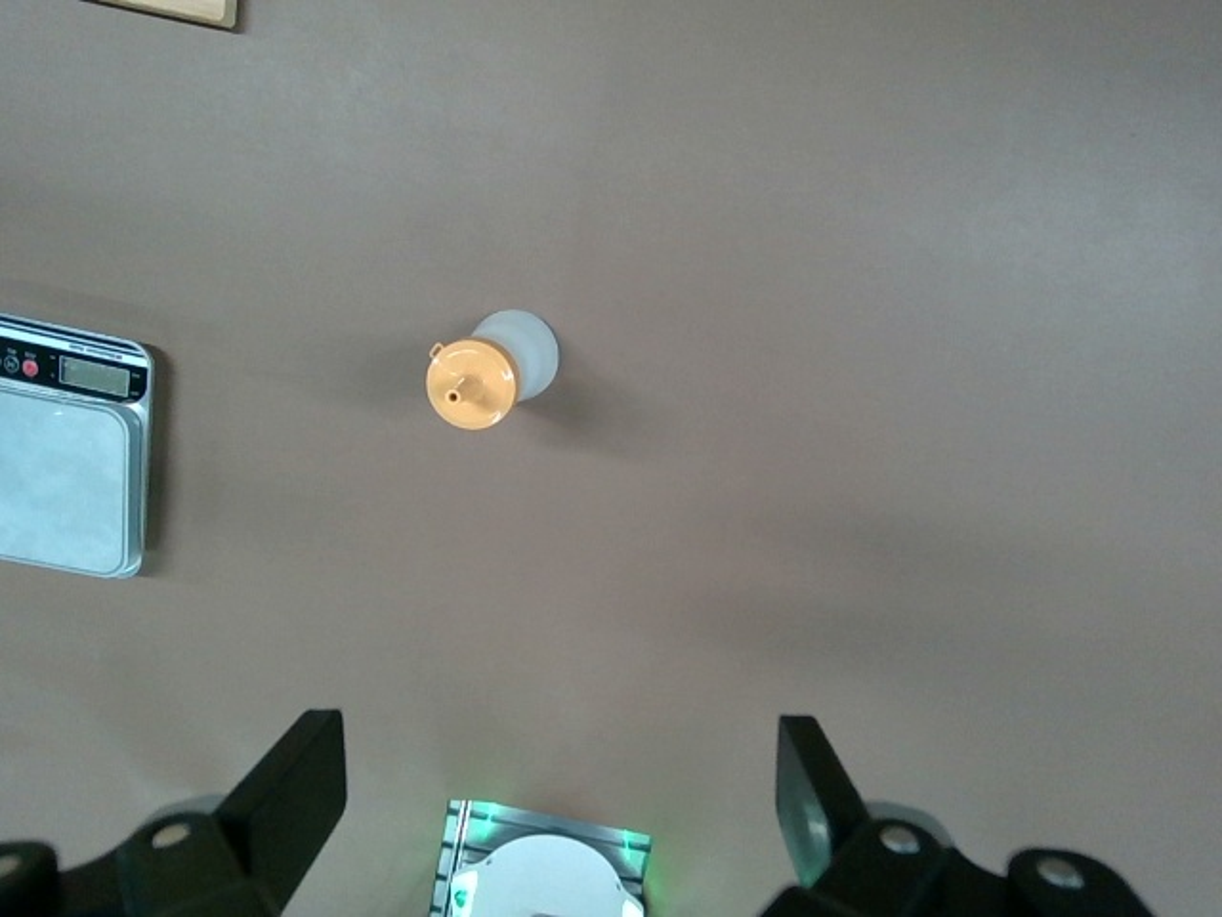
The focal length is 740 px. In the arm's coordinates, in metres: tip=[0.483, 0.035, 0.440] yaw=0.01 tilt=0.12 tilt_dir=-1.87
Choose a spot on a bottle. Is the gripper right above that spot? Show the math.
Bottle: pixel (489, 375)
Spot straight below the gripper: (615, 412)
Error right in the image ≈ -0.068 m
Error up in the image ≈ 0.049 m
Image right, in the arm's axes = (cos(yaw), sin(yaw)) = (cos(0.01), sin(0.01)) = (1.000, 0.010)
Image up, in the arm's axes = (-sin(yaw), cos(yaw)) = (-0.010, 1.000)
Move = error right × image right + error up × image up = -0.068 × (1.000, 0.010) + 0.049 × (-0.010, 1.000) = (-0.068, 0.048) m
Goal = tip + move = (0.483, 0.035) + (-0.068, 0.048) = (0.415, 0.083) m
Length of the move = √((-0.068)² + 0.048²) = 0.083 m
Lined up (within 0.02 m)? 0.083 ≥ 0.02, so no
